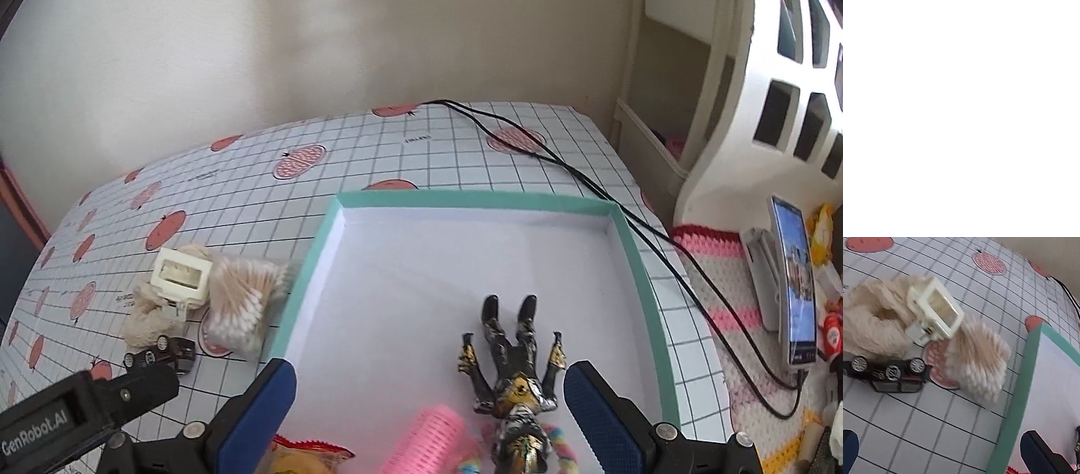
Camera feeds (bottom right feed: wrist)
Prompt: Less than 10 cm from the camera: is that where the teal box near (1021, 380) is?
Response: nope

